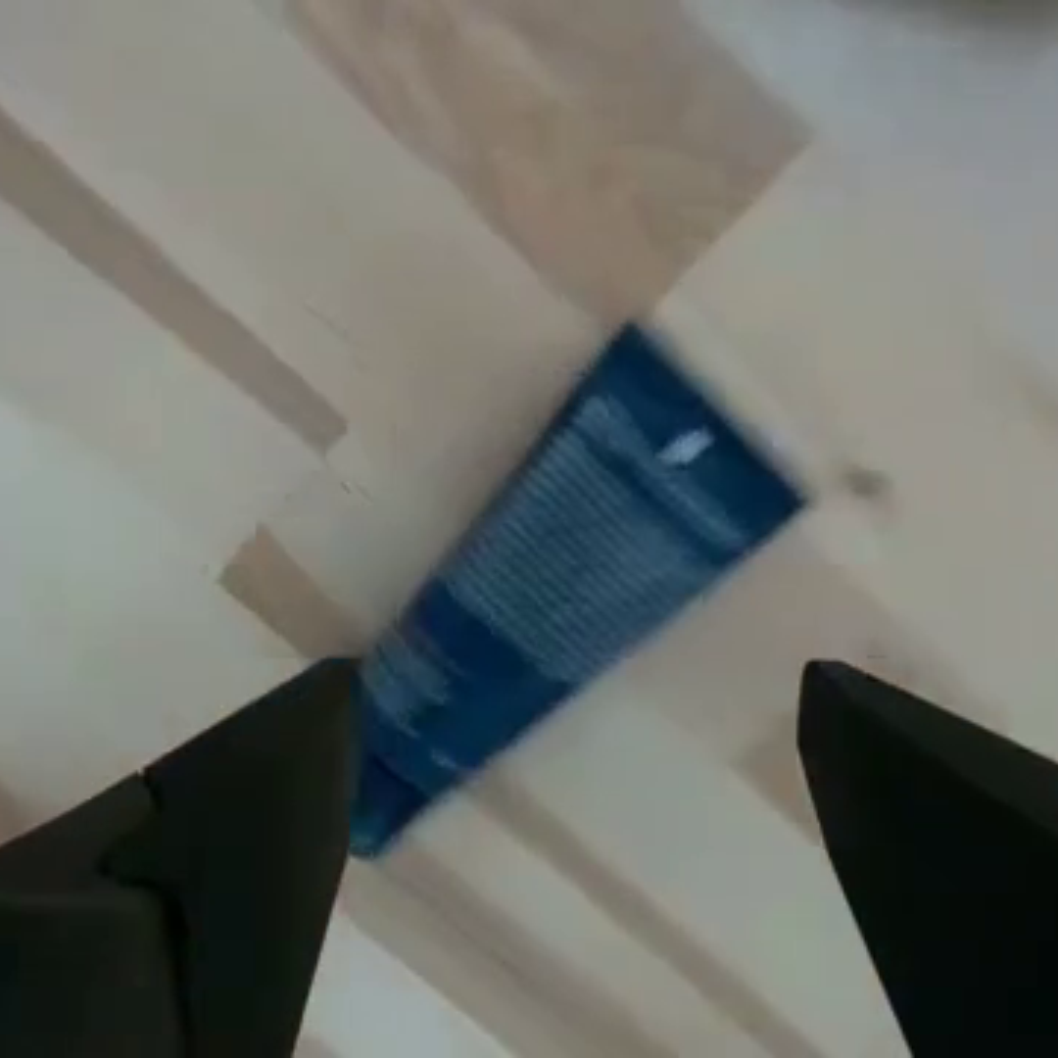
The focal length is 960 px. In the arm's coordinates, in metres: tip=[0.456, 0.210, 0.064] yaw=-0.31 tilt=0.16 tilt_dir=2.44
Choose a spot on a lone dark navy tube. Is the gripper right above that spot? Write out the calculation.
Lone dark navy tube: pixel (551, 589)
Where the gripper would land: (603, 550)
Gap right in the image ≈ -0.008 m
Gap up in the image ≈ -0.007 m
Image right, in the arm's axes = (cos(yaw), sin(yaw)) = (cos(-0.31), sin(-0.31)) = (0.952, -0.305)
Image up, in the arm's axes = (-sin(yaw), cos(yaw)) = (0.305, 0.952)
Move = gap right × image right + gap up × image up = -0.008 × (0.952, -0.305) + (-0.007) × (0.305, 0.952) = (-0.010, -0.004) m
New position = tip + move = (0.456, 0.210) + (-0.010, -0.004) = (0.446, 0.206) m
Length of the move = √((-0.010)² + (-0.004)²) = 0.011 m
Lined up (within 0.02 m)? 0.011 < 0.02, so yes
